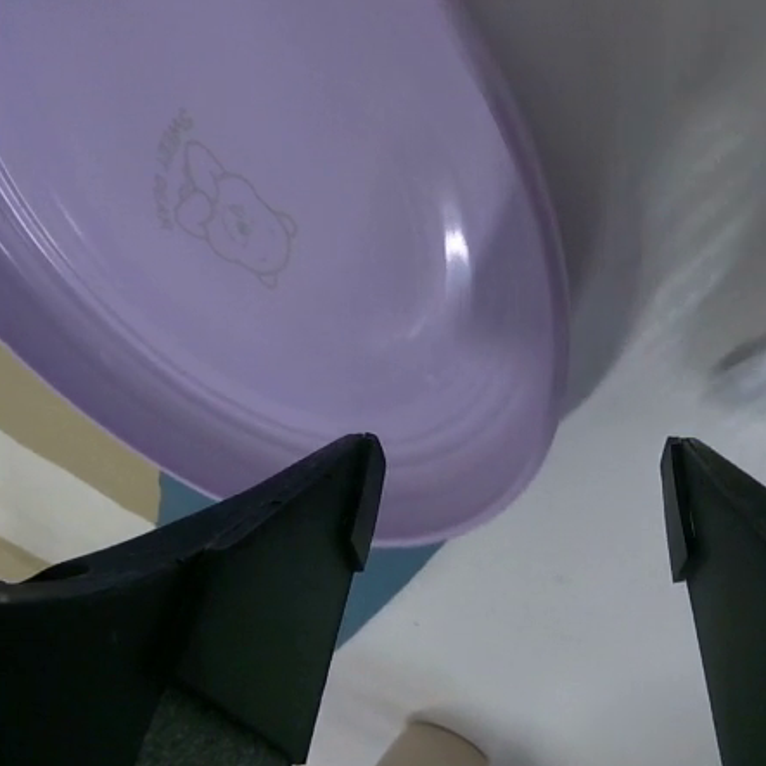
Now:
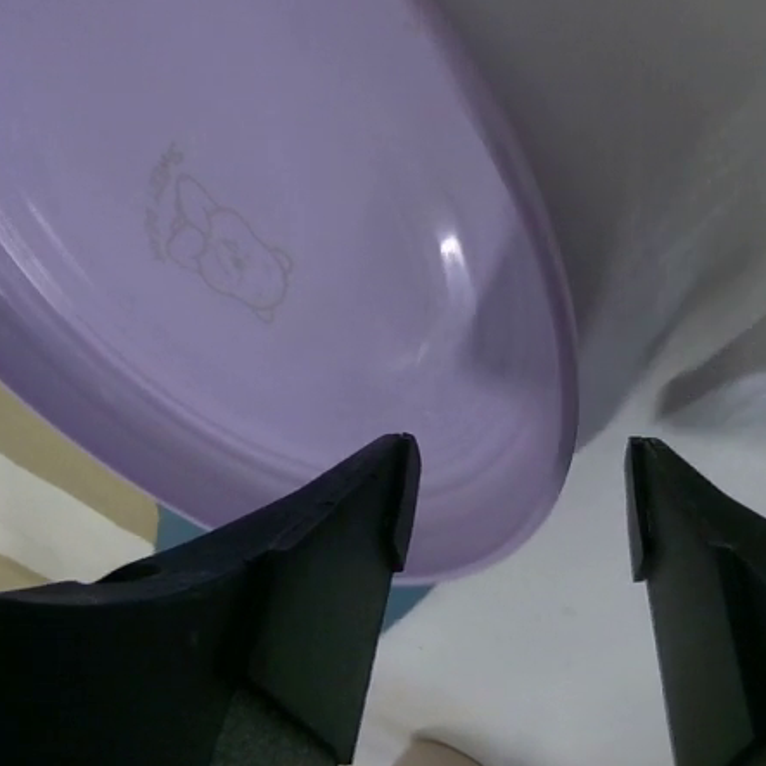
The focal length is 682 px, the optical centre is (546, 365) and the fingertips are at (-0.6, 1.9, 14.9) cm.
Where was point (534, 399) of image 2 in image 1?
[527, 359]
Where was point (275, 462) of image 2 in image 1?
[282, 433]
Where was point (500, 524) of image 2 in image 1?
[495, 480]
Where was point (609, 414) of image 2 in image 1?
[603, 370]
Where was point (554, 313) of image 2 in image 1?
[549, 271]
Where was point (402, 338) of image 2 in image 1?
[400, 306]
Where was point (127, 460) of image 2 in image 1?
[130, 428]
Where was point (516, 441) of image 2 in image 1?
[509, 402]
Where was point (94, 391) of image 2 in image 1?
[97, 358]
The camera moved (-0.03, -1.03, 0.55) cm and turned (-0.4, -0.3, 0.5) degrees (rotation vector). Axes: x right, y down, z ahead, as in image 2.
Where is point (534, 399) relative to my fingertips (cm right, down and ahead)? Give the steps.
Match in image 1: (527, 359)
Lens distortion: small
Corrected for the turn = (527, 359) rotated by (0.4, 0.3, -0.5) degrees = (530, 354)
Disparity in y = 354 − 399 = -45 px
Pixels from centre = 354 − 365 = -11 px
Depth = (focal length × move down − pixels from centre × move ahead) / disparity = (682 × (-1.03) − (-11) × 0.55) / (-45) = (-702.46 − (-6.05)) / (-45) = -696.41 / (-45) = 15.5 cm
Right of the camera = (x − centre x) × depth / focal length = (534 − 546) × 15.5 / 682 = -0.3 cm
Down from the camera = (y − centre y) × depth / focal length = (399 − 365) × 15.5 / 682 = 0.8 cm
From the fingertips = (right, down, depth) − fingertips = (-0.3, 0.8, 15.5) − (-0.6, 1.9, 14.9) = (0.3, -1.1, 0.6) cm
Between the fingers? maybe
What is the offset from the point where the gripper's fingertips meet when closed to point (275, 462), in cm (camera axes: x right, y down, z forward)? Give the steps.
Match in image 1: (282, 433)
Lens distortion: small
Corrected for the turn = (282, 433) rotated by (0.4, 0.3, -0.5) degrees = (287, 430)
Disparity in y = 430 − 462 = -32 px
Pixels from centre = 430 − 365 = 65 px
Depth = (focal length × move down − pixels from centre × move ahead) / disparity = (682 × (-1.03) − 65 × 0.55) / (-32) = (-702.46 − 35.75) / (-32) = -738.21 / (-32) = 23.1 cm
Right of the camera = (x − centre x) × depth / focal length = (275 − 546) × 23.1 / 682 = -9.2 cm
Down from the camera = (y − centre y) × depth / focal length = (462 − 365) × 23.1 / 682 = 3.3 cm
From the fingertips = (right, down, depth) − fingertips = (-9.2, 3.3, 23.1) − (-0.6, 1.9, 14.9) = (-8.6, 1.4, 8.2) cm
Between the fingers? no
